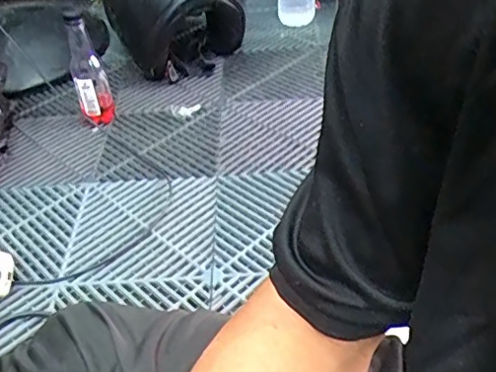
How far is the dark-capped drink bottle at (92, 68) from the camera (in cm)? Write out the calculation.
Opposite edges: (68, 9), (103, 125)
Real size ~ 20.3 cm
Size in pixels = sqrt((103 - 68)**2 + (125 - 9)**2) = 121 px
Focal length ~ 570 px
Depth = focal length * real size / size in pixels = 570 * 20.3 / 121 = 95.6 cm
